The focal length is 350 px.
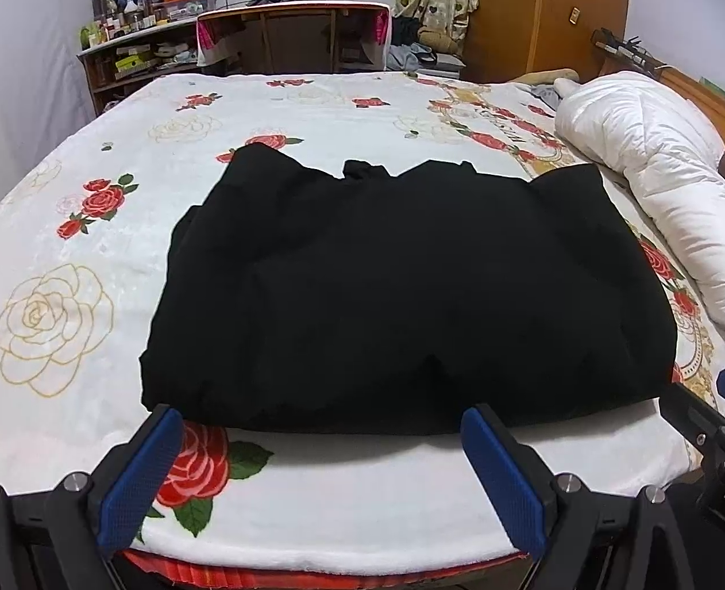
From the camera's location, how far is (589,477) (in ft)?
0.83

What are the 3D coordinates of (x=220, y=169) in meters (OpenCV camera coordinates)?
(-0.246, -0.227, 0.565)

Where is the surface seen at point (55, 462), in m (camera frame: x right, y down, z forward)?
(-0.276, 0.154, 0.203)

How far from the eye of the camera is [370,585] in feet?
0.69

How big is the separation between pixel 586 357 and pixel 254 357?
0.27 m

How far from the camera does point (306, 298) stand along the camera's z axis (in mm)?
269

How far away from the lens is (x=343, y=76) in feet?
3.78

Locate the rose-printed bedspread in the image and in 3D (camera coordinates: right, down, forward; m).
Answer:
[55,313], at (-0.371, 0.020, 0.310)

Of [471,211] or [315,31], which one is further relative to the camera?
[315,31]

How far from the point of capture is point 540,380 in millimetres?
248

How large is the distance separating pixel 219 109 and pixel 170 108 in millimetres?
169

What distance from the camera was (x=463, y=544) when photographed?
0.722ft

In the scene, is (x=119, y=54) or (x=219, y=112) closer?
(x=219, y=112)

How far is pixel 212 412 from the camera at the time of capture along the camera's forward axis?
224mm

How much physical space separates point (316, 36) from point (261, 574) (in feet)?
6.81

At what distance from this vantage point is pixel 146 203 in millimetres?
475

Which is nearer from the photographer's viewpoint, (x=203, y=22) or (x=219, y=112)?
(x=219, y=112)

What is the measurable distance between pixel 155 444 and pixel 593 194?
0.48 m
